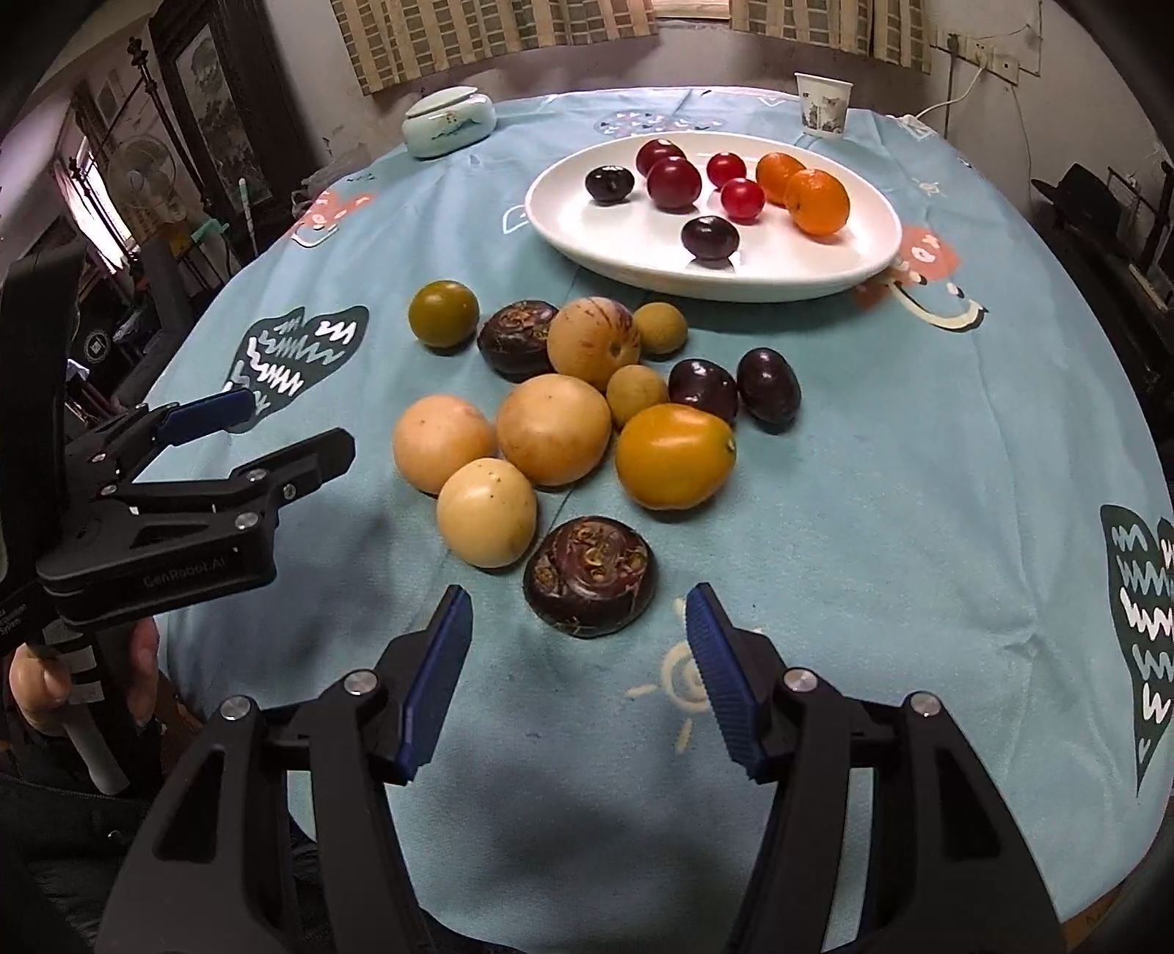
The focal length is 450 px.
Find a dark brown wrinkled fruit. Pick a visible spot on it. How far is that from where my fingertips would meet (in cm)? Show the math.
Where the fingertips would meet: at (584, 604), depth: about 12.9 cm
Dark brown wrinkled fruit: at (588, 577), depth: about 14.0 cm
Ahead = object depth - fingertip depth = 14.0 - 12.9 = 1.1 cm
Right of the fingertips: about 0.1 cm
Down from the fingertips: about -0.6 cm
Distance = sqrt(ahead^2 + right^2 + down^2) = sqrt(1.1^2 + 0.1^2 + (-0.6)^2) = 1.3 cm
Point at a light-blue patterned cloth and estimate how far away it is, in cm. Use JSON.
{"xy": [923, 538], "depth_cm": 13.8}
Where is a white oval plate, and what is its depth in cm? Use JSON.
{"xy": [629, 243], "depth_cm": 26.0}
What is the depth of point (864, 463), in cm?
16.1
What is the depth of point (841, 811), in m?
0.043
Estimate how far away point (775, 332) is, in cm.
20.8
